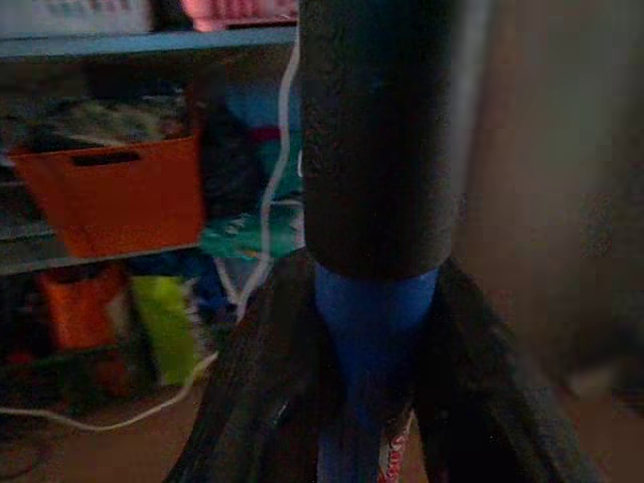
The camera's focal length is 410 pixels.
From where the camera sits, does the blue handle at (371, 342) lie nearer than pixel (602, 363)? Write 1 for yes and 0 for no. 1
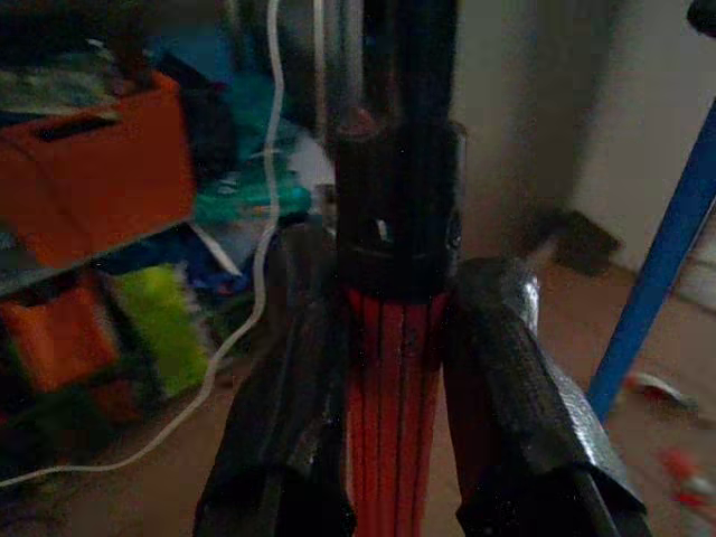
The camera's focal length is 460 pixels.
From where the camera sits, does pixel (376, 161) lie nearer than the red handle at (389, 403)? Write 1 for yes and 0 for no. 1
